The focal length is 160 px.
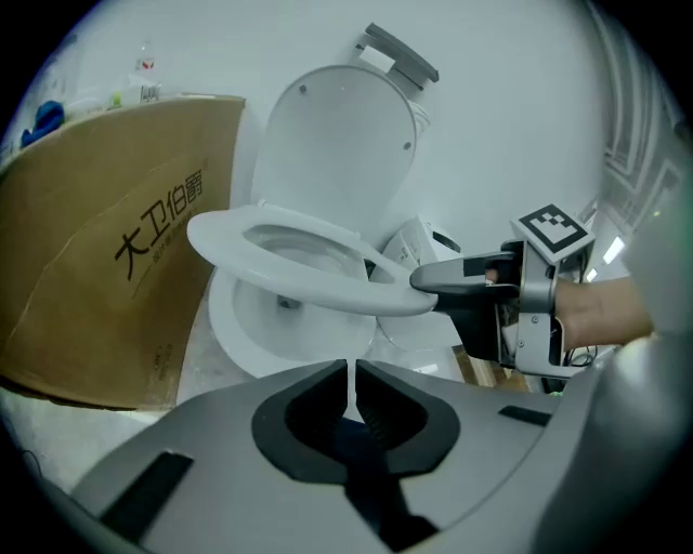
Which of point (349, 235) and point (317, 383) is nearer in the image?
point (317, 383)

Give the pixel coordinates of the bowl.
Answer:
(243, 325)

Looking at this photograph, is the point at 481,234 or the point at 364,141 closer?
the point at 364,141

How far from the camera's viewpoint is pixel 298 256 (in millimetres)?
491

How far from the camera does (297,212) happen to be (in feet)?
1.383

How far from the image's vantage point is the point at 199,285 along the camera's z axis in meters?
0.498

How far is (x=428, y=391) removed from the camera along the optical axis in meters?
0.063

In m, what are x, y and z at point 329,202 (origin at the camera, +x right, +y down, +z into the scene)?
(-0.050, -0.206, 0.418)

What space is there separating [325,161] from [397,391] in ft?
1.439

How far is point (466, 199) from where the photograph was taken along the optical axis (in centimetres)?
78.2

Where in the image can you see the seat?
(292, 276)

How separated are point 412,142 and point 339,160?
7.56 inches

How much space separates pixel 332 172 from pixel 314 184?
55 millimetres

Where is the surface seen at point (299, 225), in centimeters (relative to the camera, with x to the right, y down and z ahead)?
(-12.8, -14.0, 40.8)

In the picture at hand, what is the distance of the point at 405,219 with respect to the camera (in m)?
0.865

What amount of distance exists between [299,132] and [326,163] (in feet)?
0.314

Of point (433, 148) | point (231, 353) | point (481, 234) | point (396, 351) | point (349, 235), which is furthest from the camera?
point (481, 234)

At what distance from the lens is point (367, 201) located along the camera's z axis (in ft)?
1.407

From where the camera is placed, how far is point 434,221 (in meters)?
0.892
